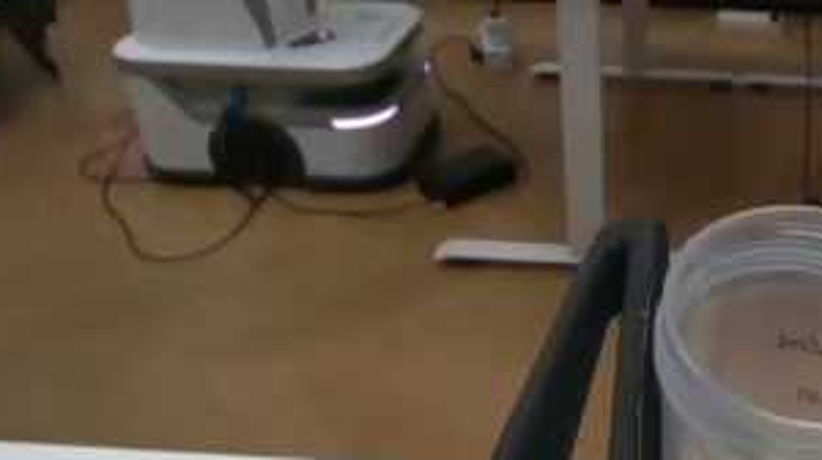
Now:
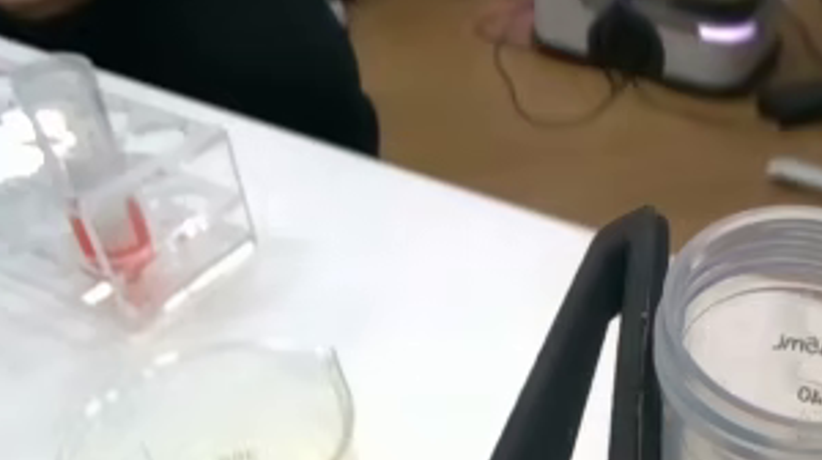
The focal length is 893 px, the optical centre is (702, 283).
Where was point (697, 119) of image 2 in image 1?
[353, 216]
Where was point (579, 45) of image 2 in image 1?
[202, 164]
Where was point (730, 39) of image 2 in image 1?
[371, 125]
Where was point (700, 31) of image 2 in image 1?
[333, 123]
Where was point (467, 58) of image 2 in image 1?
[67, 206]
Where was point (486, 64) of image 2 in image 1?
[92, 207]
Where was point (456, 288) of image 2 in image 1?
out of view
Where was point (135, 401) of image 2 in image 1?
out of view
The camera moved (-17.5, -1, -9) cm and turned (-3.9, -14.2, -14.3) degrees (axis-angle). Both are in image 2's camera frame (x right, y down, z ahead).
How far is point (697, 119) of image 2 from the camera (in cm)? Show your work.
Same point in image 1: (353, 216)
Lens distortion: small
With the camera's turn undone = (353, 216) rotated by (3.9, 14.2, 14.3) degrees = (619, 107)
Shift in x = 619 - 697 = -78 px
Pixels from centre = 619 - 702 = -83 px
Depth = (focal length * move right - pixels from centre * move ahead) / shift = (893 * (-17.5) - (-83) * (-9)) / (-78) = (-15627.5 - 747) / (-78) = -16374.5 / (-78) = 209.9 cm
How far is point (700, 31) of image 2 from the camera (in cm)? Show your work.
Same point in image 1: (333, 123)
Lens distortion: small
With the camera's turn undone = (333, 123) rotated by (3.9, 14.2, 14.3) degrees = (621, 15)
Shift in x = 621 - 700 = -79 px
Pixels from centre = 621 - 702 = -81 px
Depth = (focal length * move right - pixels from centre * move ahead) / shift = (893 * (-17.5) - (-81) * (-9)) / (-79) = (-15627.5 - 729) / (-79) = -16356.5 / (-79) = 207.0 cm
